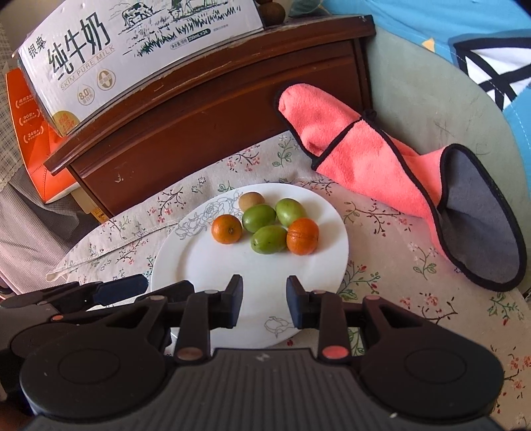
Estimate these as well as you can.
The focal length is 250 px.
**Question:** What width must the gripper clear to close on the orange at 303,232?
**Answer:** Roughly 1.1in.

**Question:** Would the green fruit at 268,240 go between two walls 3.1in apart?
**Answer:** Yes

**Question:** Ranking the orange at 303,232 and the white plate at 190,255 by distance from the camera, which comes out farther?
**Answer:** The white plate.

